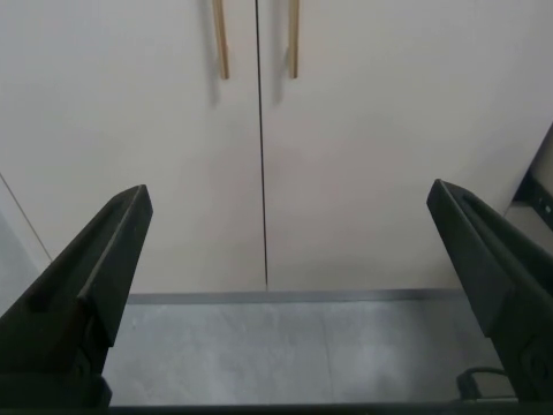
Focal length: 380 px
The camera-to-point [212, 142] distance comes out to 461mm.
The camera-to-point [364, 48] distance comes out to 396mm.
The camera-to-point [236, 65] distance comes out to 401mm.
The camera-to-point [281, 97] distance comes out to 427mm.
